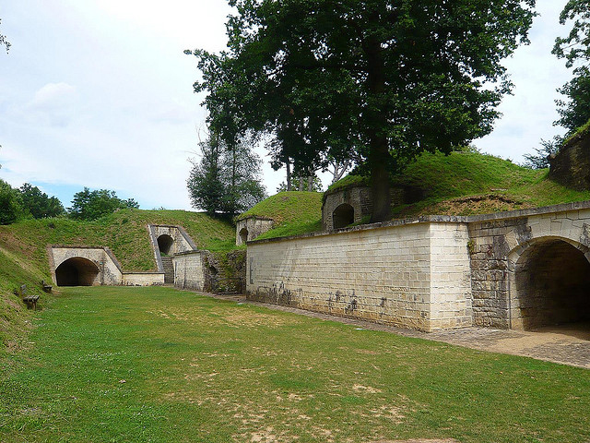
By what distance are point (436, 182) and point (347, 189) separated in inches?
169

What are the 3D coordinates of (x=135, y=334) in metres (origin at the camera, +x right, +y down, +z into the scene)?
(-3.48, 2.46, 9.09)

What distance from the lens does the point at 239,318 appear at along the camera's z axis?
1248cm

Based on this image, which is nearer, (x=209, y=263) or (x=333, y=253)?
(x=333, y=253)

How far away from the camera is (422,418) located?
4449mm

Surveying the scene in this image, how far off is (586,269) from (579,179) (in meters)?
2.88

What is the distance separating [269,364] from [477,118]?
11.3 m

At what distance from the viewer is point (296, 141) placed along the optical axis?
1702 cm

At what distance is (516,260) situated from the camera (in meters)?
9.48

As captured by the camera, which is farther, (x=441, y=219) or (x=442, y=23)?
(x=442, y=23)

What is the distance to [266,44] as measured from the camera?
1445 cm

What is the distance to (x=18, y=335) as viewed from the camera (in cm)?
755

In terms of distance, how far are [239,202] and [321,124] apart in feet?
91.7

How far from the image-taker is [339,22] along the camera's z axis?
1373cm

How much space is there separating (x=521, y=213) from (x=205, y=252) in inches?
736

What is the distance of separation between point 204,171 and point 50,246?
17.6m

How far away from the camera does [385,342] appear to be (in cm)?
862

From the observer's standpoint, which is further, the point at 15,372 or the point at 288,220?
the point at 288,220

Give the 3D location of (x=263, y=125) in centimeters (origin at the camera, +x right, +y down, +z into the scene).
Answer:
(-127, -385, 1672)

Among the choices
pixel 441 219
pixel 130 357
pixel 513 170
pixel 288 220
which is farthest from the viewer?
pixel 288 220

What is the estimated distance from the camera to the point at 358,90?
13.1 metres

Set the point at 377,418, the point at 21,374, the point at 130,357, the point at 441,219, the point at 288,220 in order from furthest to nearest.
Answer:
the point at 288,220 > the point at 441,219 > the point at 130,357 > the point at 21,374 > the point at 377,418

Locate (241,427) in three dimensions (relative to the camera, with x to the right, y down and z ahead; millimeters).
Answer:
(-526, 2043, 4145)
